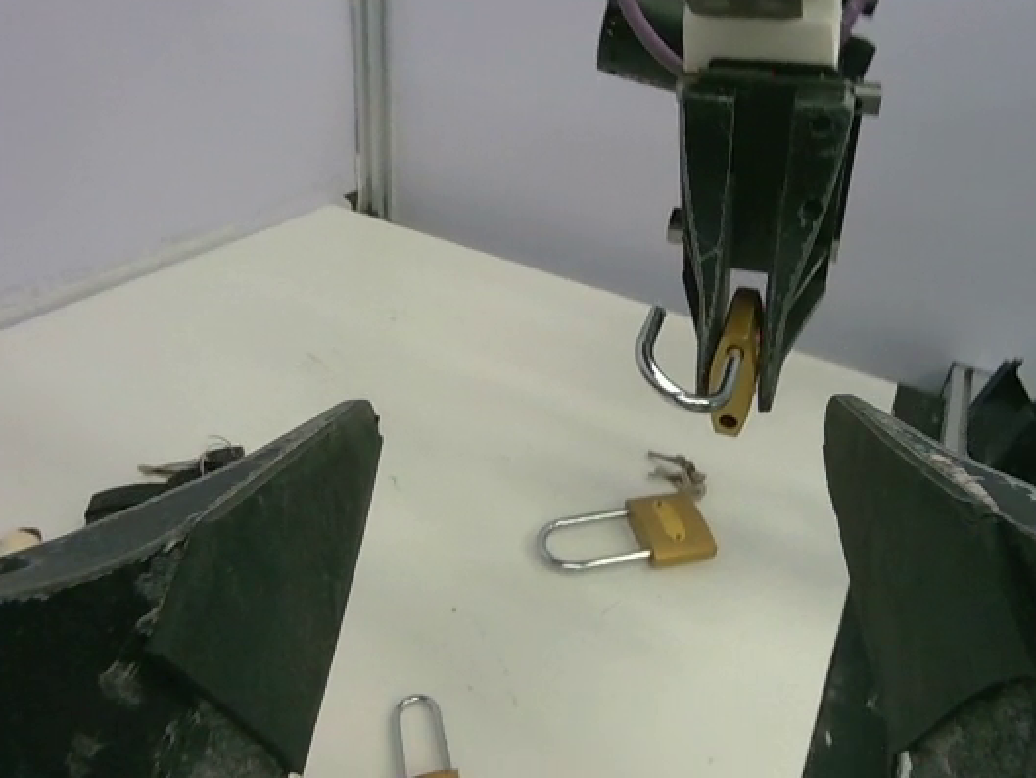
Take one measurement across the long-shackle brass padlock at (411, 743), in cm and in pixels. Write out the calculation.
Real size ≈ 2.6 cm
Edge pixels: (392, 747), (446, 738)
Apparent size = sqrt((446 - 392)^2 + (747 - 738)^2) = 55 px
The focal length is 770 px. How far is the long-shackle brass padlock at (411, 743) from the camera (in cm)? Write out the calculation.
Distance from the camera = focal length * real size / apparent size = 770 * 2.6 / 55 = 36.4 cm
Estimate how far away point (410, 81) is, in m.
0.928
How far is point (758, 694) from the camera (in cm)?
42.1
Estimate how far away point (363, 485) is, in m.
0.140
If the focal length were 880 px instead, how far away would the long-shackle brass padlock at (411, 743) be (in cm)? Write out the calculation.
Distance from the camera = focal length * real size / apparent size = 880 * 2.6 / 55 = 41.6 cm
